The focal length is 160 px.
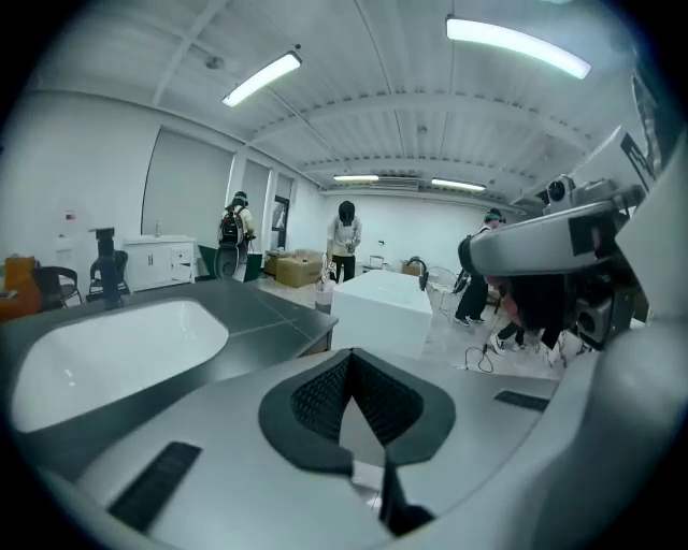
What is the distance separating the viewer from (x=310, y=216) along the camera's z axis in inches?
197.31

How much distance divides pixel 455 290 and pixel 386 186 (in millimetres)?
3337

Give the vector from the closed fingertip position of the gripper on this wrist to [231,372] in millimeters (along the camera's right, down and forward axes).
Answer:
(-159, 81, 55)

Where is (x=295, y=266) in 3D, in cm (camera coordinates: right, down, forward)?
(-94.2, -4.9, 284.5)

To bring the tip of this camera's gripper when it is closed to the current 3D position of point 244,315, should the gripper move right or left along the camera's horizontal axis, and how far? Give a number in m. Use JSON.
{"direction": "left", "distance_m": 0.235}

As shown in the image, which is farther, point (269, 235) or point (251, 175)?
point (269, 235)

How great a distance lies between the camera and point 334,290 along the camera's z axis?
1235mm

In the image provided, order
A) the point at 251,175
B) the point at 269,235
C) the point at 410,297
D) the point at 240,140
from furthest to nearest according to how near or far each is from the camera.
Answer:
the point at 269,235, the point at 251,175, the point at 240,140, the point at 410,297

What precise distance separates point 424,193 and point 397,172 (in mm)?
983

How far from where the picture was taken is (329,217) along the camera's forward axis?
5.392 m

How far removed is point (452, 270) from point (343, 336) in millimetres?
4232

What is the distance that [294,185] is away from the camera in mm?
4168

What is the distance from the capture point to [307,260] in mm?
3100

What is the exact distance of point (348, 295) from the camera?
3.877 ft

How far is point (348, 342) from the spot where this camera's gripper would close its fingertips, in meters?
1.255

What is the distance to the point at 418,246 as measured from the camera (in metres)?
4.495

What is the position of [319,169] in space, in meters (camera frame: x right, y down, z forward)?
(-0.699, -2.561, 3.713)

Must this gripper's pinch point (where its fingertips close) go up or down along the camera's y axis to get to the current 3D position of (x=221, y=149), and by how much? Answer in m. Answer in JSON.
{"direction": "up", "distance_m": 2.348}

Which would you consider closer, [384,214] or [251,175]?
[251,175]

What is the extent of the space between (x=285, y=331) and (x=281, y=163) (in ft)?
14.957

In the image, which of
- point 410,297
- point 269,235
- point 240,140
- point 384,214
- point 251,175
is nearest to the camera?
point 410,297

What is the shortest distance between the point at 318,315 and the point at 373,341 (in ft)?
3.026

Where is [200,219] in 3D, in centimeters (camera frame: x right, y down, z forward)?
(-263.4, -89.9, 225.5)

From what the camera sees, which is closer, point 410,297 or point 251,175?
point 410,297

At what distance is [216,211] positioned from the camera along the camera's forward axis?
2519 millimetres

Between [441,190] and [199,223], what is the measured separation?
584.1 cm

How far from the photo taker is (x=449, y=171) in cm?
281.7
